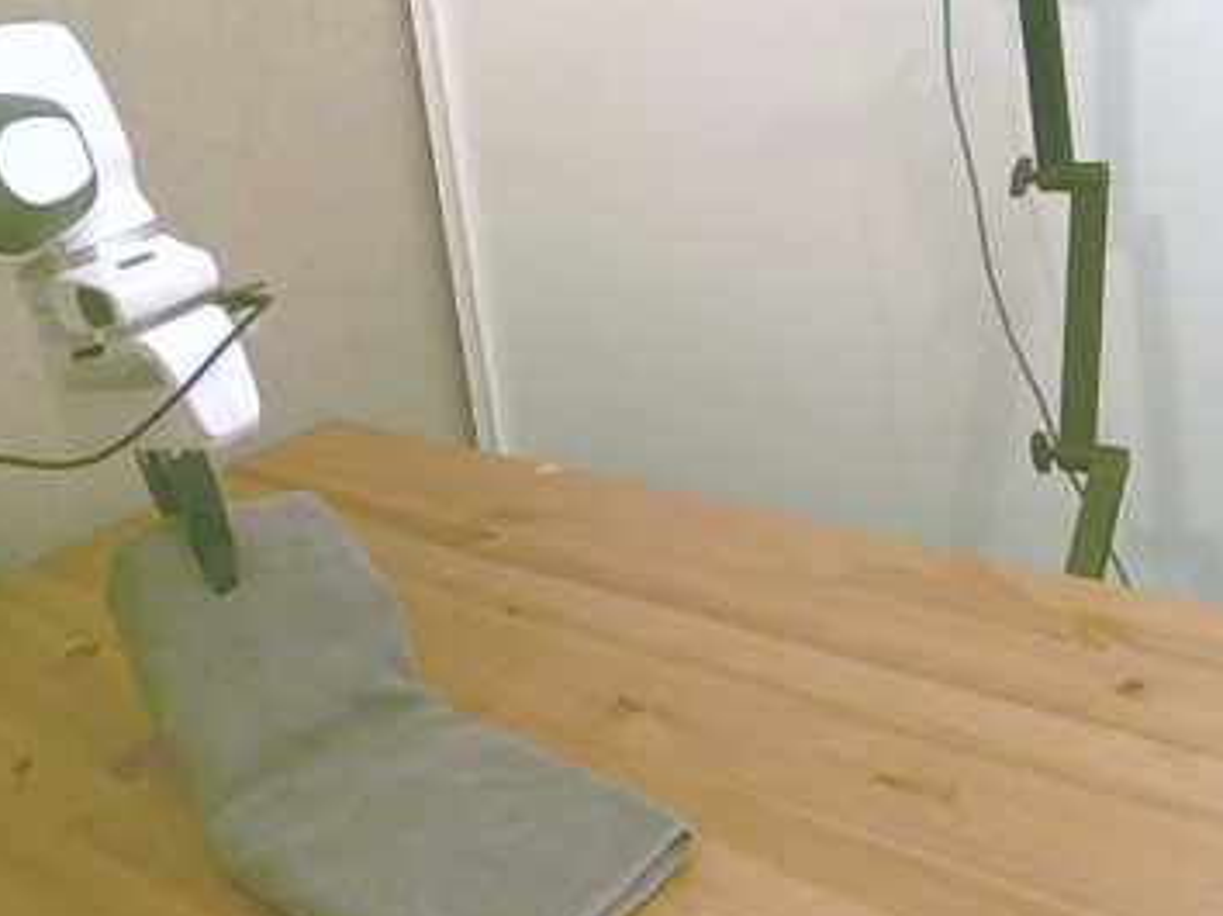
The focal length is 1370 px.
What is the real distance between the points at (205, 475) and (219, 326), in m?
0.114
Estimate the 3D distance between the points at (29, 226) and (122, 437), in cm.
17.9
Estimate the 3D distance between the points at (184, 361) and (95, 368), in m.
0.122
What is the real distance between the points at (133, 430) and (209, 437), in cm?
9.2
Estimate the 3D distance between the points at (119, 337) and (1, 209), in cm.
10.6
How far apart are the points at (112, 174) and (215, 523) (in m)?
0.213
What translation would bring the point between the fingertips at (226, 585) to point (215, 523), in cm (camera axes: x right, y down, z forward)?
-0.2, -4.0, -1.6
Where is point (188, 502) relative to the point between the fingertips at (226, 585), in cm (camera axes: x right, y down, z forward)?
-1.5, -5.5, -3.0
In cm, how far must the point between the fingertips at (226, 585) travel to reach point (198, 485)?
7.0
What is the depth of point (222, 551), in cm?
81.0
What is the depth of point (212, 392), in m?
0.720
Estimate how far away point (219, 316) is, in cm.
73.5
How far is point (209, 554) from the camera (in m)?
0.804
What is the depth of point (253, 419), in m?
0.734
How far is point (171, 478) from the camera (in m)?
0.797
